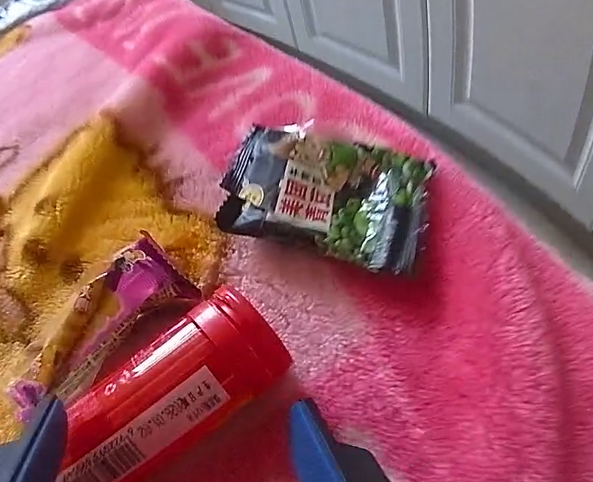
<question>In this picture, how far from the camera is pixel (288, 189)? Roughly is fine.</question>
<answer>164 mm</answer>
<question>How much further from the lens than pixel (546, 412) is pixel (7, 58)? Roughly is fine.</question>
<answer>237 mm</answer>
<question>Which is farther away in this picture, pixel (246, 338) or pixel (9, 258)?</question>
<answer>pixel (9, 258)</answer>
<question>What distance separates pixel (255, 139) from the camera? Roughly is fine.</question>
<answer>181 mm</answer>
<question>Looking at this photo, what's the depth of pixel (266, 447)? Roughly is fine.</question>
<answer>128 mm</answer>
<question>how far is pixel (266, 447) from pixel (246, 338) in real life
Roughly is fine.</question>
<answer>36 mm</answer>
